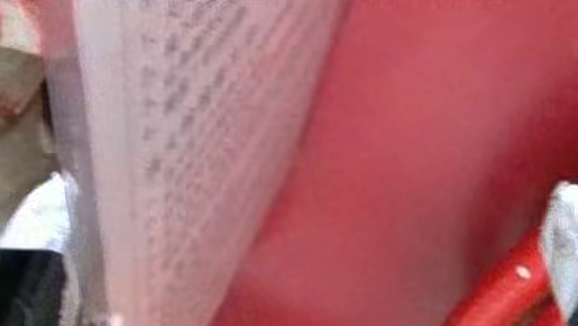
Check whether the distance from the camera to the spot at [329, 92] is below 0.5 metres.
Yes

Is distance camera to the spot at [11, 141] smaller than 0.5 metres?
Yes

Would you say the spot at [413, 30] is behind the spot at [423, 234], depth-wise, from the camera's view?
No

